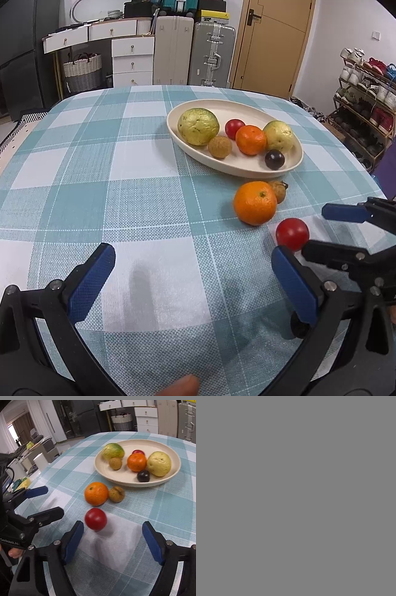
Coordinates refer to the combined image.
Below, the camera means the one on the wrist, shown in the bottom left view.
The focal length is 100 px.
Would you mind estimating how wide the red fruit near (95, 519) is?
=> Looks like 3cm.
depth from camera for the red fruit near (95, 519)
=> About 13cm from the camera.
